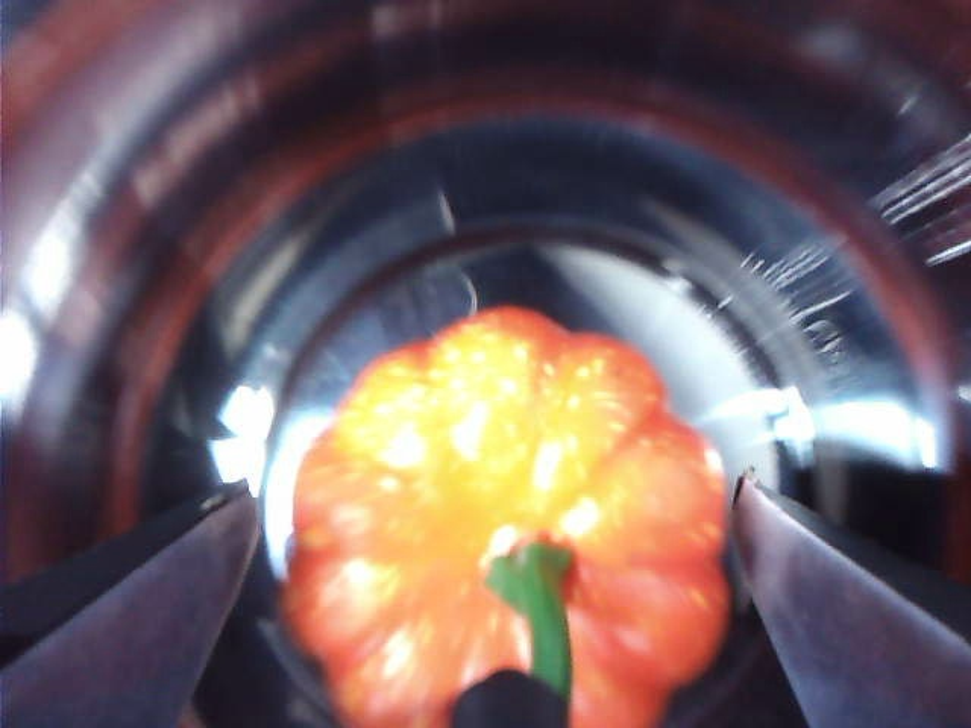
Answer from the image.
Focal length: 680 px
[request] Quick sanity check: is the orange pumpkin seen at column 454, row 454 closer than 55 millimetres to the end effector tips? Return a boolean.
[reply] true
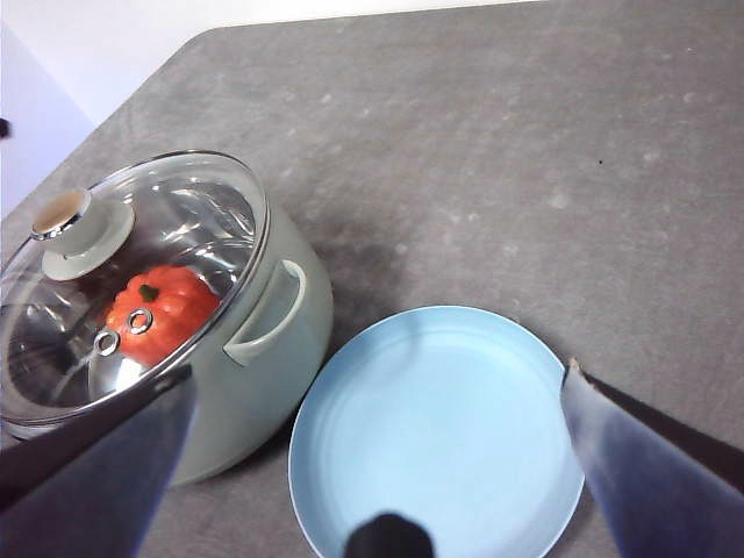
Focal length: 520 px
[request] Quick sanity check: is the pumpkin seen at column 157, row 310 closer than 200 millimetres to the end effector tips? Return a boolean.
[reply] false
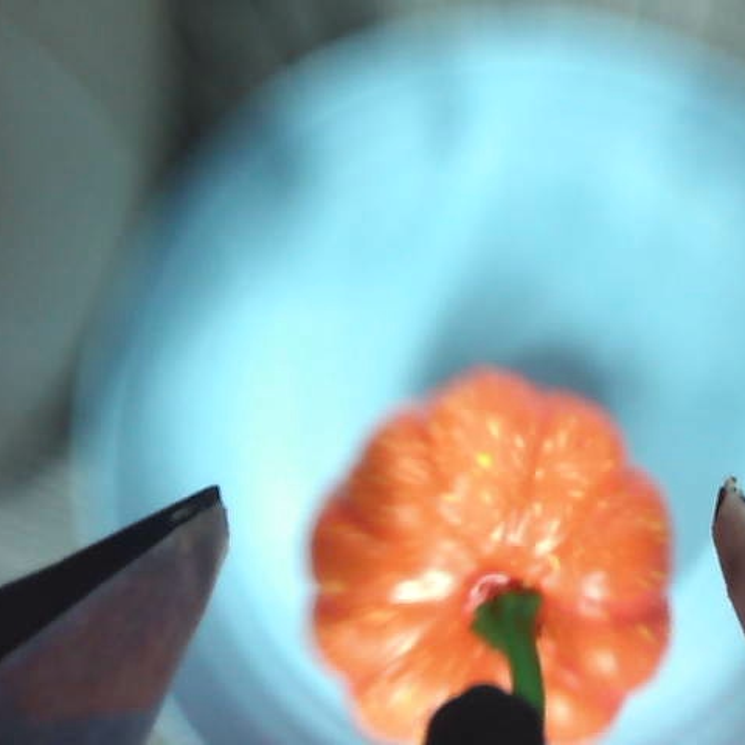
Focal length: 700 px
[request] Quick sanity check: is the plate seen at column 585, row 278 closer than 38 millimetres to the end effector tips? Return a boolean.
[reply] false
